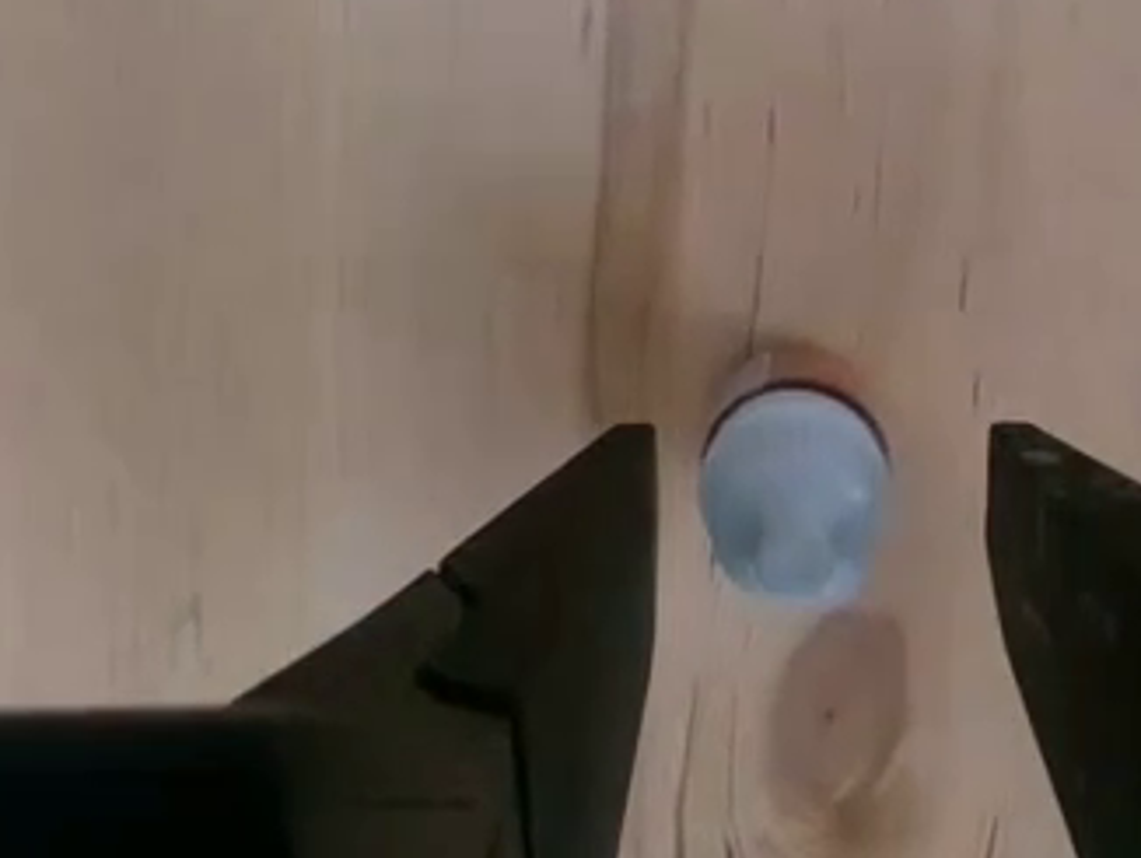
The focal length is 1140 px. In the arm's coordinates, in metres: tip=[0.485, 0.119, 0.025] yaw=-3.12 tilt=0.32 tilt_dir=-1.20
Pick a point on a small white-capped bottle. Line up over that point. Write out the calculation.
Small white-capped bottle: at (796, 467)
Going straight down, the gripper lands at: (834, 465)
Gap right in the picture ≈ -0.003 m
Gap up in the picture ≈ 0.002 m
Picture right, in the arm's axes = (cos(yaw), sin(yaw)) = (cos(-3.12), sin(-3.12)) = (-1.000, -0.022)
Picture up, in the arm's axes = (-sin(yaw), cos(yaw)) = (0.022, -1.000)
Move = gap right * picture right + gap up * picture up = -0.003 * (-1.000, -0.022) + 0.002 * (0.022, -1.000) = (0.003, -0.002) m
New position = tip + move = (0.485, 0.119) + (0.003, -0.002) = (0.488, 0.117) m
Length of the move = sqrt(0.003^2 + (-0.002)^2) = 0.004 m
Lined up to begin with (within 0.02 m)? 0.004 < 0.02, so yes
